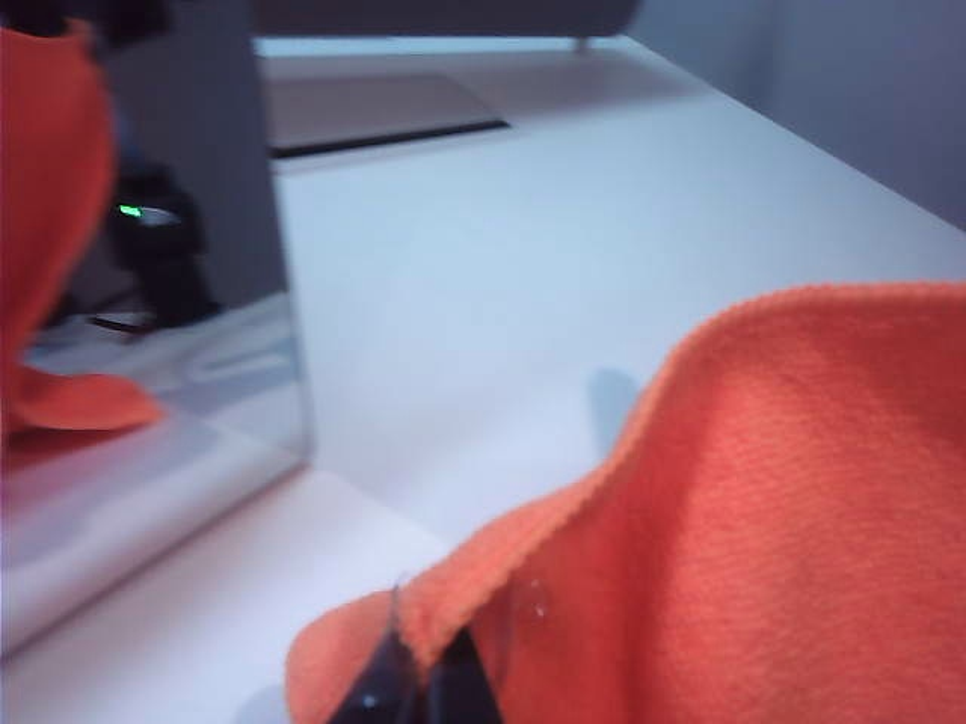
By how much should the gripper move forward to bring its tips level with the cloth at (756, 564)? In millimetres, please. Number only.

31

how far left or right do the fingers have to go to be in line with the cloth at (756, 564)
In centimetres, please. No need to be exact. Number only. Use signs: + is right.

+6

